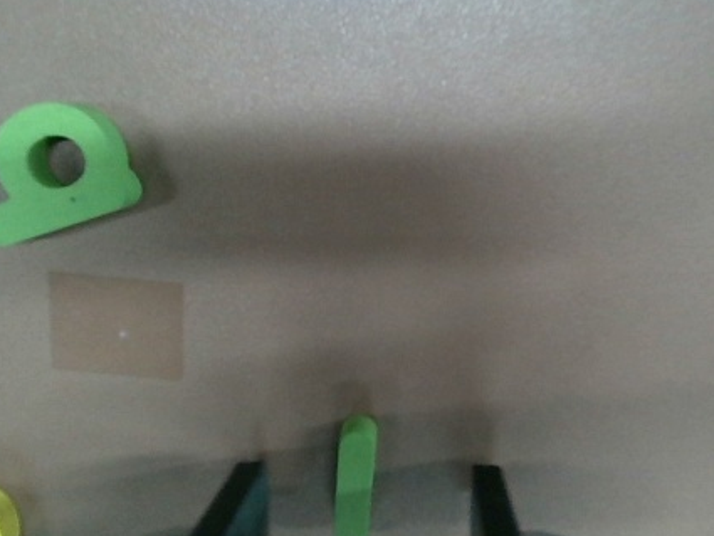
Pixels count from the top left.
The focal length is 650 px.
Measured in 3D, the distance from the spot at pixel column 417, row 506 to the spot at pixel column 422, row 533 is 0.8 centimeters.
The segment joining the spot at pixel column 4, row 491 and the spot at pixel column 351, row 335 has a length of 9.4 centimeters.
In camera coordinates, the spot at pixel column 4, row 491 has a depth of 16.5 centimeters.
